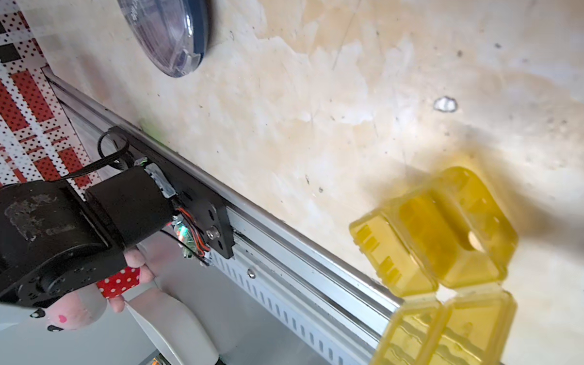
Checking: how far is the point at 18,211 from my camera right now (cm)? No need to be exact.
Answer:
26 centimeters
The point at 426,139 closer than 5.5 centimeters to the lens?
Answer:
no
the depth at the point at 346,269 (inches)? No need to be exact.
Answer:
8 inches
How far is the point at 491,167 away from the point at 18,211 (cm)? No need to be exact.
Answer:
32 centimeters
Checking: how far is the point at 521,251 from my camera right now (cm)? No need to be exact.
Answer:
11 centimeters
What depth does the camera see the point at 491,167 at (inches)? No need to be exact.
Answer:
4 inches
